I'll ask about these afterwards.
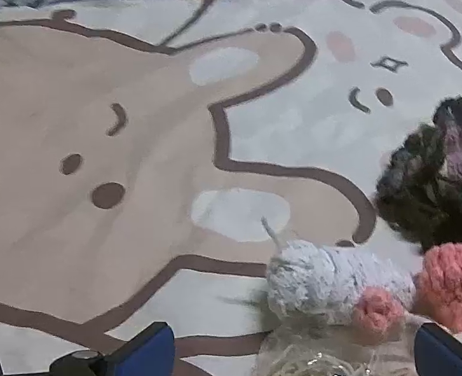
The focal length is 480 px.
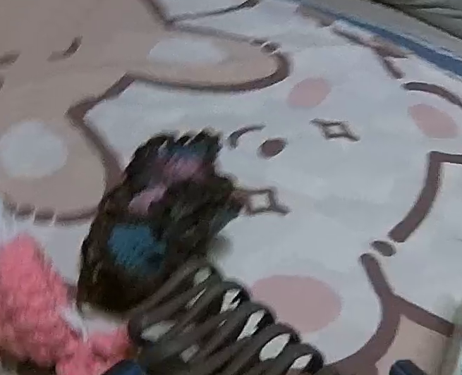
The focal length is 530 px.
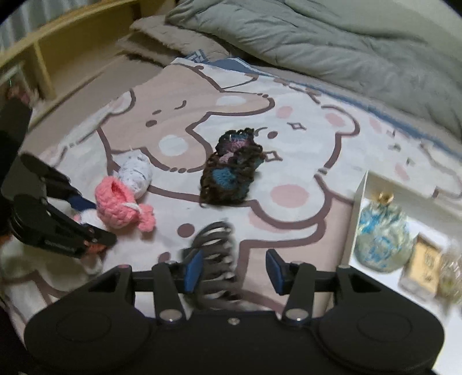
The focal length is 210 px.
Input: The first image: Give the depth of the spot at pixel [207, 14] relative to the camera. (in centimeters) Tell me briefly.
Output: Maybe 47.9 cm.
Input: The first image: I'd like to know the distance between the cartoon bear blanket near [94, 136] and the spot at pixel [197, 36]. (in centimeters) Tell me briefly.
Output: Around 16.1 cm, point to point.
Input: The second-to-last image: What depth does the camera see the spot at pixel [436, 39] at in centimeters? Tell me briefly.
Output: I'd say 58.9 cm.
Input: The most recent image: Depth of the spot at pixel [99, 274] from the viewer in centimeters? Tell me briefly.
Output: I'd say 21.4 cm.
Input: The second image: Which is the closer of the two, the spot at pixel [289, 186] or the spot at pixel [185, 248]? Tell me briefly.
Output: I'd say the spot at pixel [185, 248].
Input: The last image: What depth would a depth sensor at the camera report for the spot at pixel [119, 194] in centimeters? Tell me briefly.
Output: The spot at pixel [119, 194] sits about 22.3 cm away.
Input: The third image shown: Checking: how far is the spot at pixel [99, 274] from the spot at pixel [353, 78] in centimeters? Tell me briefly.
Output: Straight line: 75.8 cm.
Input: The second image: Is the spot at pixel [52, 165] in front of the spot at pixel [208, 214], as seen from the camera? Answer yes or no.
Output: no
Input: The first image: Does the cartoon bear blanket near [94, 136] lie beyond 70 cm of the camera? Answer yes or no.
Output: no
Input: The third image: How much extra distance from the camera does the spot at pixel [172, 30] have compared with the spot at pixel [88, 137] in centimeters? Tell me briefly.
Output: It's 16.9 cm deeper.
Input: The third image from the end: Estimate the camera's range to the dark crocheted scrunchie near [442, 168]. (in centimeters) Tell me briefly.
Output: Estimated at 27.3 cm.
